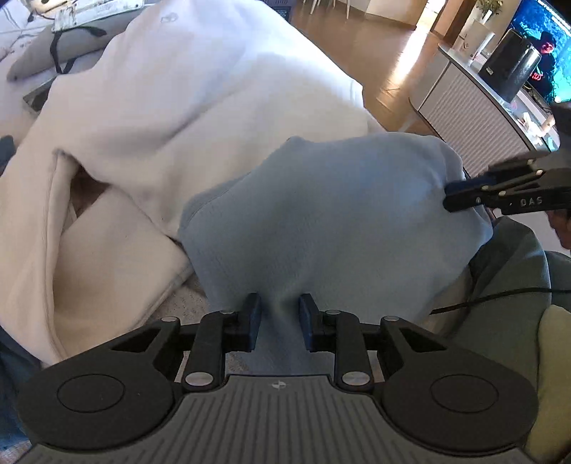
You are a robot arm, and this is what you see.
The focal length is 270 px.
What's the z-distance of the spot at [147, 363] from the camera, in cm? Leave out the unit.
6.1
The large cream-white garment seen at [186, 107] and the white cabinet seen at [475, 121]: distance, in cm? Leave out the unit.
77.9
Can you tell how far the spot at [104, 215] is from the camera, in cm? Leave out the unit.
16.1
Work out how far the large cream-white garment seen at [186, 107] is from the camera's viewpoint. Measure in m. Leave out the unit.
0.209
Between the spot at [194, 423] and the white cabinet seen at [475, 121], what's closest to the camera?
spot at [194, 423]
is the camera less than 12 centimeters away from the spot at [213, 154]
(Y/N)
N
